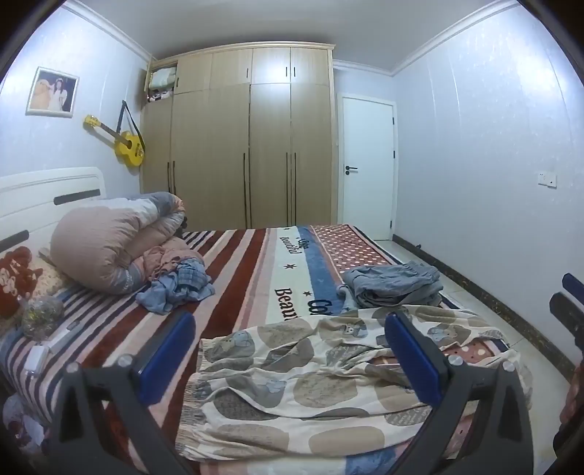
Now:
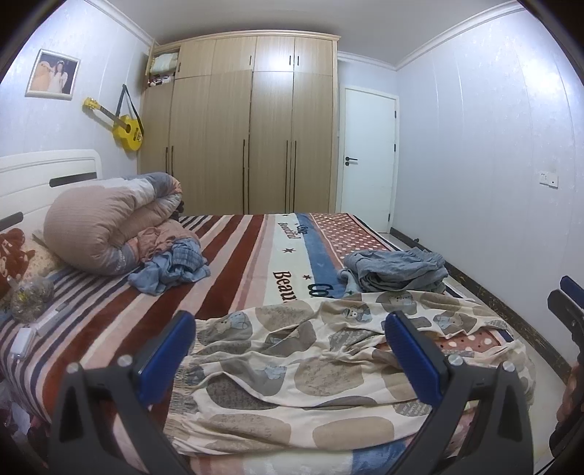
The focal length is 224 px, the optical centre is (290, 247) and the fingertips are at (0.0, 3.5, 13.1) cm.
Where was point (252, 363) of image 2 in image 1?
[255, 378]
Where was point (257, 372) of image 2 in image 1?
[259, 386]
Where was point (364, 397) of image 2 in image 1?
[357, 409]
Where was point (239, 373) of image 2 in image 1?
[243, 388]
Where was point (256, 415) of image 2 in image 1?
[259, 425]
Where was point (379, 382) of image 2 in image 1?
[371, 394]
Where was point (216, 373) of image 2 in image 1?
[222, 388]
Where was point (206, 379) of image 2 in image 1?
[213, 393]
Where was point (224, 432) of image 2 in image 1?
[230, 440]
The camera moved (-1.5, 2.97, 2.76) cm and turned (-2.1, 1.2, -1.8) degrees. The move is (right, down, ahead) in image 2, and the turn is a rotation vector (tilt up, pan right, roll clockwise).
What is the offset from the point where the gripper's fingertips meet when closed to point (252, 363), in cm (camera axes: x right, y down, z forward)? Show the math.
Match in image 1: (255, 378)
Lens distortion: too large to triangulate
Depth by eye ≈ 31.8 cm
Right of the camera ≈ -6.0 cm
Down from the camera ≈ 18.4 cm
Offset = (right, down, depth) − fingertips = (-6.0, 18.4, 31.8) − (0.0, 3.5, 13.1) = (-6.0, 14.9, 18.7) cm
Would the fingertips close on that exact spot? no
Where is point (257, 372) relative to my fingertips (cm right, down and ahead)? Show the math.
Match in image 1: (259, 386)
Lens distortion: too large to triangulate
Depth by eye ≈ 30.3 cm
Right of the camera ≈ -5.2 cm
Down from the camera ≈ 19.2 cm
Offset = (right, down, depth) − fingertips = (-5.2, 19.2, 30.3) − (0.0, 3.5, 13.1) = (-5.2, 15.7, 17.2) cm
Would the fingertips close on that exact spot? no
